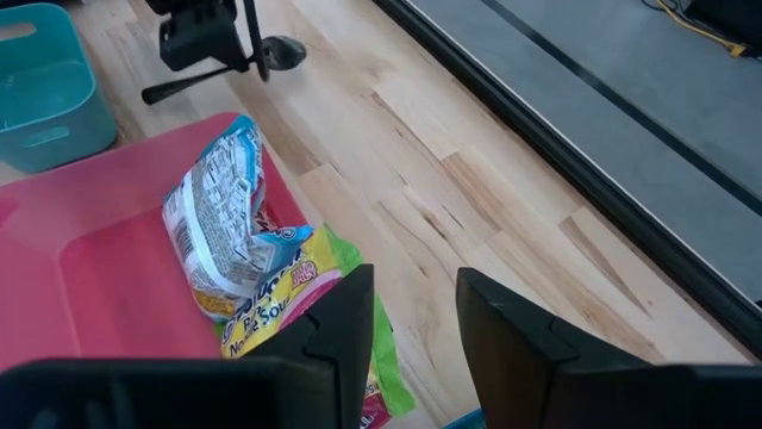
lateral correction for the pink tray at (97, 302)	left
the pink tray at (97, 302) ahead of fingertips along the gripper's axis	154mm
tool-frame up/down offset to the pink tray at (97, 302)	107mm down
